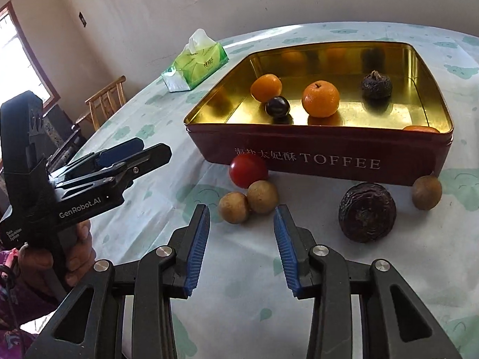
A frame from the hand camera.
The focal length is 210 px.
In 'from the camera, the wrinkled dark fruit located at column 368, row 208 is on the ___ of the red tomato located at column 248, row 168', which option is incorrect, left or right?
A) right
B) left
B
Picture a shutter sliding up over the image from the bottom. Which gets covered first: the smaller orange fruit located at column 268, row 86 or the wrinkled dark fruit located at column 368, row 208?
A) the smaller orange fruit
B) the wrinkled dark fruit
B
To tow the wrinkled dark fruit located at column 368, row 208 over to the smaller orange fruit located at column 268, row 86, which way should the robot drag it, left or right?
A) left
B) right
A
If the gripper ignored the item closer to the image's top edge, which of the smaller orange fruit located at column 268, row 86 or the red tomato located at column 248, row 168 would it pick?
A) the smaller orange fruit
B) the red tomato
B
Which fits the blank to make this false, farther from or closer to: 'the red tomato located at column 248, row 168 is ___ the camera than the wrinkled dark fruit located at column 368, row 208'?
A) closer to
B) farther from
A
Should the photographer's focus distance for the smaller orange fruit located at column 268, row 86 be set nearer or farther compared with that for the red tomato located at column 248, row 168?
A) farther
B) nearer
A
